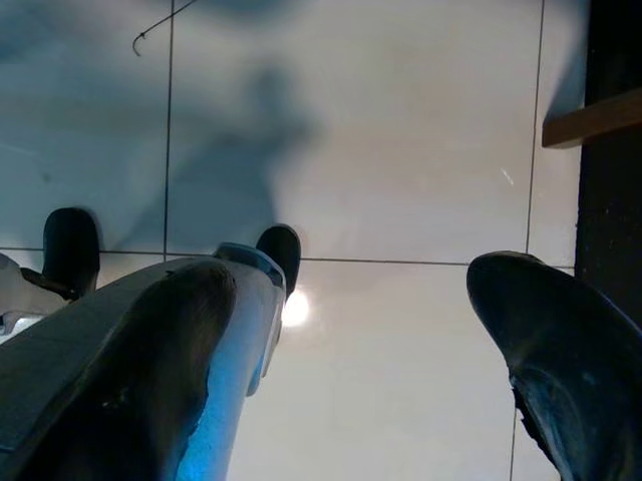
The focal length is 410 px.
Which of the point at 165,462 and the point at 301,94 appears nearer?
the point at 165,462

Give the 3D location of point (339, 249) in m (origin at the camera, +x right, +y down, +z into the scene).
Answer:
(0.029, 0.020, 0.609)

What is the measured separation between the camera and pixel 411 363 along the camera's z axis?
63.4cm

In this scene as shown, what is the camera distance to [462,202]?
24.93 inches

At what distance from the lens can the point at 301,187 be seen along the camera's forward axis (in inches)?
23.54

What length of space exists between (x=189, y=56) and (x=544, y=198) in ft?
1.92

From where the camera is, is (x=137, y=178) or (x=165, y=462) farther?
(x=137, y=178)

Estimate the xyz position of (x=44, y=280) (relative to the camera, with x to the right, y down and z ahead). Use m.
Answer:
(-0.336, 0.055, 0.492)

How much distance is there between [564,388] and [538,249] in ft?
2.15

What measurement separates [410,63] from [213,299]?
62.0cm

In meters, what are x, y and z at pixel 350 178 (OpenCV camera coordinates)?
(0.045, -0.085, 0.607)

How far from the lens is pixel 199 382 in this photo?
8.1 centimetres

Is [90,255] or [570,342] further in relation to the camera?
[90,255]

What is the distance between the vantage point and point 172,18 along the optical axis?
1.907 feet

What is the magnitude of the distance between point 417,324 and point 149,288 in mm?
596

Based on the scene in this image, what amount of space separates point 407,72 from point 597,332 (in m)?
0.62

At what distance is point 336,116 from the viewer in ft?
1.98

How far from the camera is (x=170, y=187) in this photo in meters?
0.58

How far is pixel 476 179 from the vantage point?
63.4cm

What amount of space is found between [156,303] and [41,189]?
0.61m

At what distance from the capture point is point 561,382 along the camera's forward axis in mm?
69
